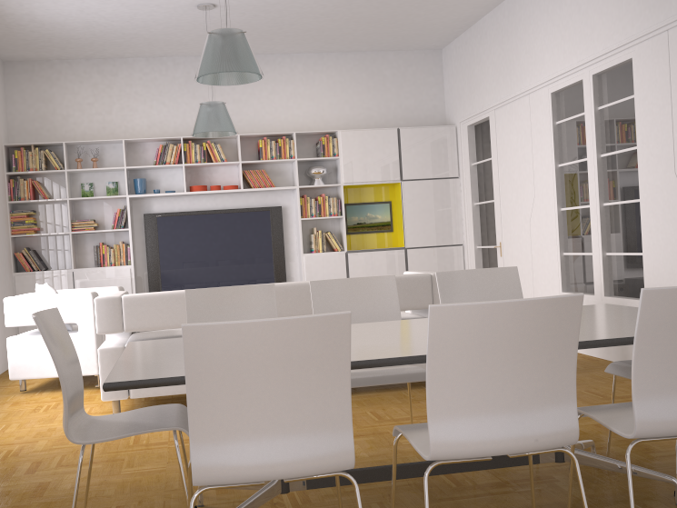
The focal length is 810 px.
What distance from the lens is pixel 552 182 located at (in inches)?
298

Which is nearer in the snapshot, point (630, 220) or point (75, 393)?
point (75, 393)

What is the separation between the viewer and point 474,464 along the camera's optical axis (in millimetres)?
3397

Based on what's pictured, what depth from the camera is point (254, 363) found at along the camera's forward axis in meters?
2.22

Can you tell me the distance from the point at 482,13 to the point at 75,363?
6839 mm

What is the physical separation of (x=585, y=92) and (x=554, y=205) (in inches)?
45.1

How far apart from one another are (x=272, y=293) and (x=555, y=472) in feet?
5.42

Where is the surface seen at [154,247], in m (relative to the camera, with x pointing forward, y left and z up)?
(9.53, 2.20, 0.08)

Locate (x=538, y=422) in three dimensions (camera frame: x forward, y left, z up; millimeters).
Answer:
(2430, -598, -504)

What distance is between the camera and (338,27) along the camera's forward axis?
8969 mm

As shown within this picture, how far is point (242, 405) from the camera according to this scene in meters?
2.25

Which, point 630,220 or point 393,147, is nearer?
point 630,220

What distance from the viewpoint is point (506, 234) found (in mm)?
8720

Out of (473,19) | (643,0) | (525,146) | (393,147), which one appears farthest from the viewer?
(393,147)

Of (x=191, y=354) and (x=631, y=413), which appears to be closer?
(x=191, y=354)

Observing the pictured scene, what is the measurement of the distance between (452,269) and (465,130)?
170 centimetres

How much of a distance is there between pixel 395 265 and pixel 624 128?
3.94m

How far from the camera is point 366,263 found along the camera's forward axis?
32.2 feet

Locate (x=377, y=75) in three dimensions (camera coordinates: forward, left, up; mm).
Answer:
(10229, -490, 2246)

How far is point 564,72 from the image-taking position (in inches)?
281

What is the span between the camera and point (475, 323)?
2324mm

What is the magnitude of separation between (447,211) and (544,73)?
107 inches

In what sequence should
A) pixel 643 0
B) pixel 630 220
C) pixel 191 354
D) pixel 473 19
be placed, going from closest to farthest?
pixel 191 354
pixel 643 0
pixel 630 220
pixel 473 19
